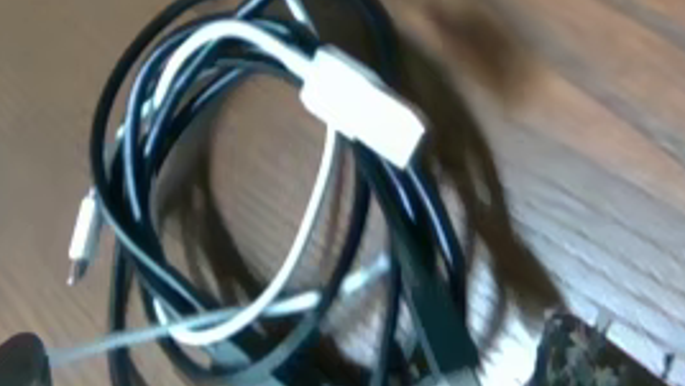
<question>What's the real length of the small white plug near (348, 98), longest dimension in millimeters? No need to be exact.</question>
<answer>~29 mm</answer>
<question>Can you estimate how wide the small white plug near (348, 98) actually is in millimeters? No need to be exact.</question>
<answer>~14 mm</answer>
